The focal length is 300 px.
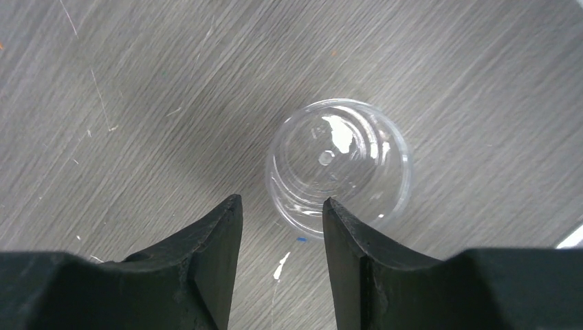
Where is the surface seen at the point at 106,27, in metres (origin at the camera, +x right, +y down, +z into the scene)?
(-0.126, -0.098, 0.204)

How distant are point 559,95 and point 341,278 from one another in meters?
0.230

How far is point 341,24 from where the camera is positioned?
0.204 m

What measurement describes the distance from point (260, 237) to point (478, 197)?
174 millimetres

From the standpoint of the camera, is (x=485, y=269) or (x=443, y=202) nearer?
(x=485, y=269)

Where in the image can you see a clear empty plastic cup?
(338,165)

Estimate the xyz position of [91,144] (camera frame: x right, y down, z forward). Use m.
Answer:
(-0.147, -0.018, 0.221)

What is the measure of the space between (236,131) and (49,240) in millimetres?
177

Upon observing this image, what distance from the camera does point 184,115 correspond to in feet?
0.710

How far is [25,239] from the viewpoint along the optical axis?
237mm

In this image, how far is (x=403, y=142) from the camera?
0.220 metres

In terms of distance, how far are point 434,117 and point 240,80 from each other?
0.144 m

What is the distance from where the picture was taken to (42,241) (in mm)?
238

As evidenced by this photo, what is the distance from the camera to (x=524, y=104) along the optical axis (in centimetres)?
21.5

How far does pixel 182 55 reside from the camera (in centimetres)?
20.8

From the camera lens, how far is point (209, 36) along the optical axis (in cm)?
20.5

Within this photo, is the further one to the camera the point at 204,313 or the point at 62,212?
the point at 62,212

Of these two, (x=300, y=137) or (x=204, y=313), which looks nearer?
(x=204, y=313)
